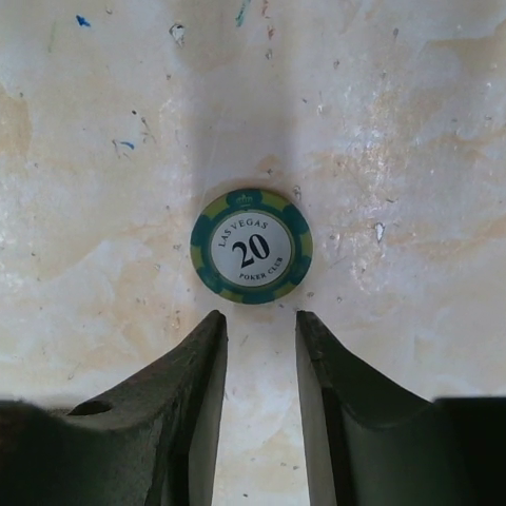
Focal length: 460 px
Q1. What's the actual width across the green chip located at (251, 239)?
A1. For the green chip located at (251, 239), the width is 4.0 cm.

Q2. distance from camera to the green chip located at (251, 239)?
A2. The camera is separated from the green chip located at (251, 239) by 14.8 cm.

